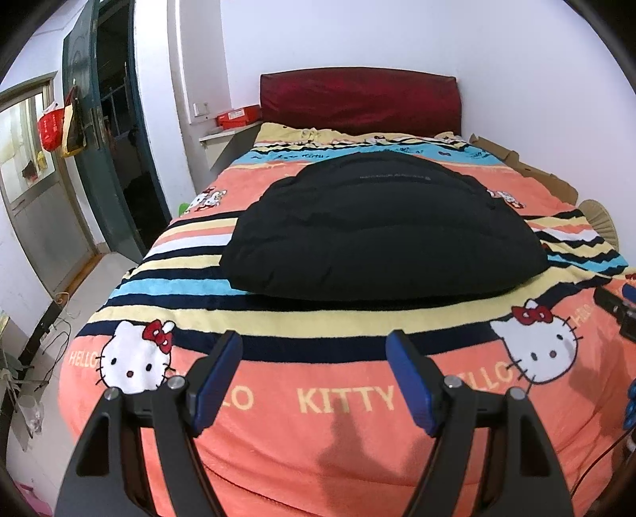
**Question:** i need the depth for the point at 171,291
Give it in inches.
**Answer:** ~14.9 in.

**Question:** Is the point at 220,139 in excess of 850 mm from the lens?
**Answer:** Yes.

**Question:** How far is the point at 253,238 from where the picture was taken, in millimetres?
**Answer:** ~284 mm.

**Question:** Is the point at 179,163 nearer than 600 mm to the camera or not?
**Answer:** No.

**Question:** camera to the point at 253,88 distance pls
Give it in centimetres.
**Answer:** ~141.3 cm.

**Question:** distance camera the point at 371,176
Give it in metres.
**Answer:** ~0.342 m.

